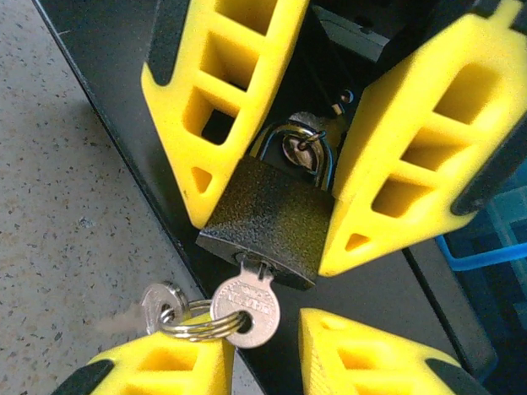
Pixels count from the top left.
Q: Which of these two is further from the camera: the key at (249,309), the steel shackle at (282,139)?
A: the steel shackle
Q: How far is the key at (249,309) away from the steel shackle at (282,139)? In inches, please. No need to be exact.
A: around 2 in
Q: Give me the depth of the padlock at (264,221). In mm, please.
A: around 82 mm
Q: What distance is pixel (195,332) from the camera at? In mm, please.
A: around 74 mm
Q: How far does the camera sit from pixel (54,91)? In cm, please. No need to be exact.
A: around 24 cm
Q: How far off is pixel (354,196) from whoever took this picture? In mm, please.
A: around 73 mm
